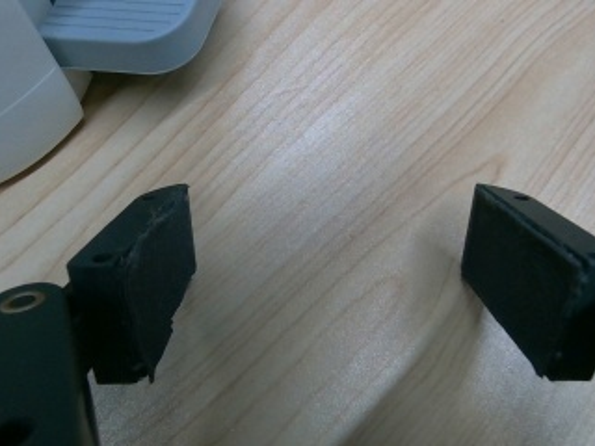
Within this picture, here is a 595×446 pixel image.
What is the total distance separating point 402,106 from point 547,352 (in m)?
0.09

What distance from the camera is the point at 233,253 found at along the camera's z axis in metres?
0.11

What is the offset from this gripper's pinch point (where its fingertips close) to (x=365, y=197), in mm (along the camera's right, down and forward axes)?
(8, -9, 2)

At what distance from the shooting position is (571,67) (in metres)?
0.14

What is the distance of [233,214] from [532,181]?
0.09 m

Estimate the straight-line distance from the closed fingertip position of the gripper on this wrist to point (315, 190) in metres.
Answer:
0.01

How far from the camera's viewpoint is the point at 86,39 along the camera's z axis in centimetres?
9.8

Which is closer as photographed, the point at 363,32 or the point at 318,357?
the point at 318,357

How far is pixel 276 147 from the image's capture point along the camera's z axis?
4.76 inches

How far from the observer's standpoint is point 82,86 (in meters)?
0.12

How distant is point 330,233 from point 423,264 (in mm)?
26

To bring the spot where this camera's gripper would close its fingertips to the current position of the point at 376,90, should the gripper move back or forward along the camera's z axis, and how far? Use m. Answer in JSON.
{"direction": "forward", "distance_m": 0.019}

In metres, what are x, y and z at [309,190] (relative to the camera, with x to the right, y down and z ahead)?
(0.003, -0.009, 0.115)

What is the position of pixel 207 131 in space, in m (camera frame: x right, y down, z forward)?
(-0.027, -0.028, 0.124)

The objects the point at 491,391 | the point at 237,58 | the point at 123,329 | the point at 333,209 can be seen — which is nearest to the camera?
the point at 123,329

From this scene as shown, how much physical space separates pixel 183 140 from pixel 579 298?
105mm

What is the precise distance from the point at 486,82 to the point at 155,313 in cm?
12.3

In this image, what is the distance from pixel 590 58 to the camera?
13.7 centimetres

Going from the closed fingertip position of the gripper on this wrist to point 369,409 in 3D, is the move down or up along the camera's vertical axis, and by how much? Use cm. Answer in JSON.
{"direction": "down", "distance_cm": 4.0}

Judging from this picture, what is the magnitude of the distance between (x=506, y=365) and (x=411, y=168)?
0.189 ft

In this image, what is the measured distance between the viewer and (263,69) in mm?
134

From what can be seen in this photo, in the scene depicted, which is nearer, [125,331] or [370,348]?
[125,331]

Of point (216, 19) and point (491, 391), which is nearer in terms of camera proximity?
point (491, 391)

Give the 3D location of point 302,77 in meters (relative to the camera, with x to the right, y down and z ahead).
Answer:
(0.002, -0.048, 0.133)

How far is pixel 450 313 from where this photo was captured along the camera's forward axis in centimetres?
10.0

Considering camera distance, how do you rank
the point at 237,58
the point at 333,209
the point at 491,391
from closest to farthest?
the point at 491,391
the point at 333,209
the point at 237,58

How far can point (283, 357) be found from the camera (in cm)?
9.6
